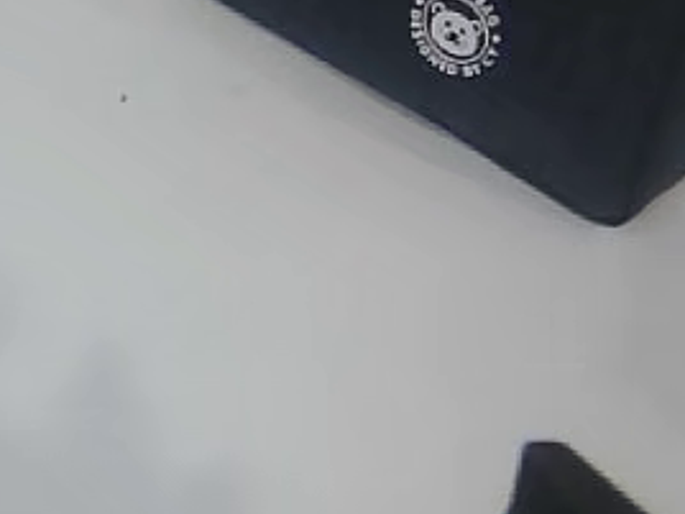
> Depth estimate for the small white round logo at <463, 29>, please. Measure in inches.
16.3 inches
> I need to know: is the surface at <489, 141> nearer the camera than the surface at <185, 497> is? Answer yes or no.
No
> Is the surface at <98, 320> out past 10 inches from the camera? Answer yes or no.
Yes
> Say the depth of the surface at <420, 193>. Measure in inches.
17.4 inches
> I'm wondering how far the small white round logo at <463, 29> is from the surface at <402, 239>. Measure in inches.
2.9 inches
